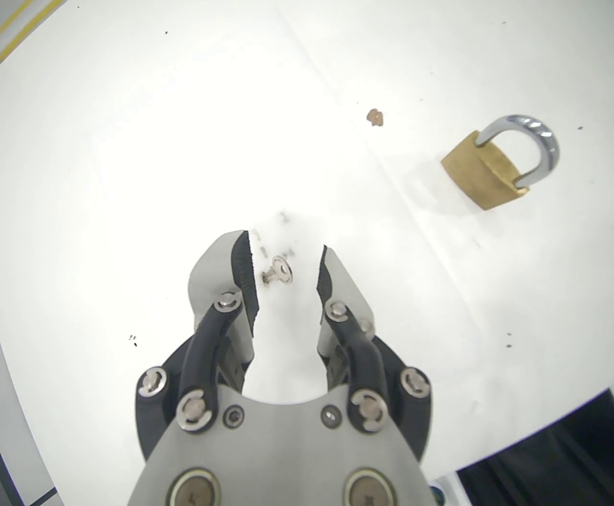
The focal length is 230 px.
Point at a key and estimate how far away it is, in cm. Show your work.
Location: (277, 273)
Edges: (275, 256), (277, 280)
Apparent size = √((277 − 275)² + (280 − 256)²) = 24 px
Real size ≈ 1.8 cm
Depth = focal length × real size / apparent size = 230 × 1.8 / 24 = 17.2 cm
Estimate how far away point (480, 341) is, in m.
0.144
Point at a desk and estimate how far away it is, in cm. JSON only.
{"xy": [145, 144], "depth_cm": 19.1}
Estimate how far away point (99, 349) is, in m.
0.184
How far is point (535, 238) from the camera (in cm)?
14.3
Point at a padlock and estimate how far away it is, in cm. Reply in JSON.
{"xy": [490, 173], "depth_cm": 12.3}
